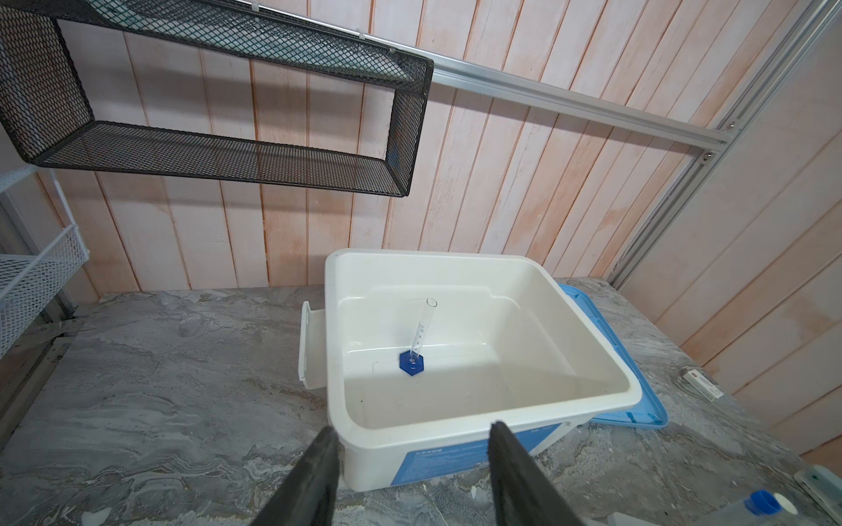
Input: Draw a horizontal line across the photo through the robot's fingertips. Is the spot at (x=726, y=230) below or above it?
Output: above
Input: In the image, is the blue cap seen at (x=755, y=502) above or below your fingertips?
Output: below
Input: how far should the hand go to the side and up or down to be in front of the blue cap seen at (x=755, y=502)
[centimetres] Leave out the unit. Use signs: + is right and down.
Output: (31, 20)
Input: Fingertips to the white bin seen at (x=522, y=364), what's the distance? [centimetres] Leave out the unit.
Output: 42
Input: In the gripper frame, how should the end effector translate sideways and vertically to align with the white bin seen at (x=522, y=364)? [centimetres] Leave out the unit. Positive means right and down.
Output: (18, 25)
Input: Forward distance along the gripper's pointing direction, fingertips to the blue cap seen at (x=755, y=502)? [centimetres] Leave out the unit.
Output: 8
